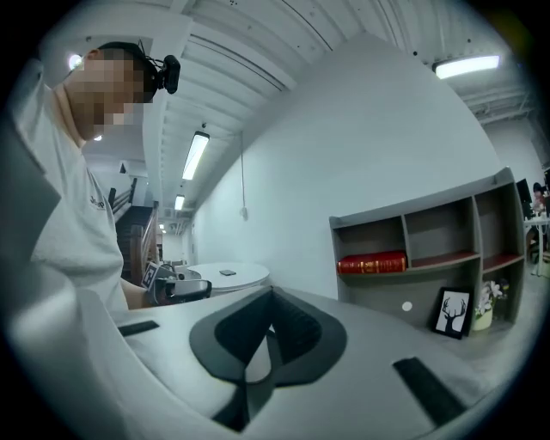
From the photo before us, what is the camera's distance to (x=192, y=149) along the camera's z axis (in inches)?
54.19

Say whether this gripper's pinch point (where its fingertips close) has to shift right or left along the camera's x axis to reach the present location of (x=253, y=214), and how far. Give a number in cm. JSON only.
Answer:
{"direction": "left", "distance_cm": 22.2}

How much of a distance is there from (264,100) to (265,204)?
4.120ft

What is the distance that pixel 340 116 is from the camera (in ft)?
2.142

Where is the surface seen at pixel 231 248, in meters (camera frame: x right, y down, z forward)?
(-0.575, 0.389, 1.619)

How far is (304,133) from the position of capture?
86.4cm

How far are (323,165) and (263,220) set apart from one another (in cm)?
68.0

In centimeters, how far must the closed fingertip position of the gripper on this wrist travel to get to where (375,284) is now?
67.8

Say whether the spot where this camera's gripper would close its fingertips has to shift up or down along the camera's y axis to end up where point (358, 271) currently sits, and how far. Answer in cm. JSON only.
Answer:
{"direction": "down", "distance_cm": 15.2}

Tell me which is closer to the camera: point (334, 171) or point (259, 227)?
point (334, 171)

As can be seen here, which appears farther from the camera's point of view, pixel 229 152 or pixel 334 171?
pixel 229 152

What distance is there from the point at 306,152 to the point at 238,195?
0.971 meters

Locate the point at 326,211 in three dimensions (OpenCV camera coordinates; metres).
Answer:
(0.301, -0.042, 0.747)

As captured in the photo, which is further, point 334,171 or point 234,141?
point 234,141

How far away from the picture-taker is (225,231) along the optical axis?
1.771m

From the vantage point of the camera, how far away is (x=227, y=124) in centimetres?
145.6

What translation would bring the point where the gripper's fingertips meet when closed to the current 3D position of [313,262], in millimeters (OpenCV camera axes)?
(247, 227, 687)

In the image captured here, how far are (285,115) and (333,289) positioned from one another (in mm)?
1423

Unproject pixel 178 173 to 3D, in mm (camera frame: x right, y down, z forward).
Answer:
(-2003, -942, 2227)

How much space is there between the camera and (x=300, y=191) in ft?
2.919

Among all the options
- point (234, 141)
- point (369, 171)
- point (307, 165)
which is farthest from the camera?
point (234, 141)

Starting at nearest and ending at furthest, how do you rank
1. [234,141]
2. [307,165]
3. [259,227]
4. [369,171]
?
[369,171] → [307,165] → [259,227] → [234,141]

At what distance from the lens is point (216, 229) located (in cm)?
205.1

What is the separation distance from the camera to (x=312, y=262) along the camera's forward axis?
79.6 centimetres

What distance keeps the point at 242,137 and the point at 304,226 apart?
4.935ft

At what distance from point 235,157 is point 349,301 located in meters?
1.946

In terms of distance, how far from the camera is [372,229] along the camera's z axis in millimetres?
548
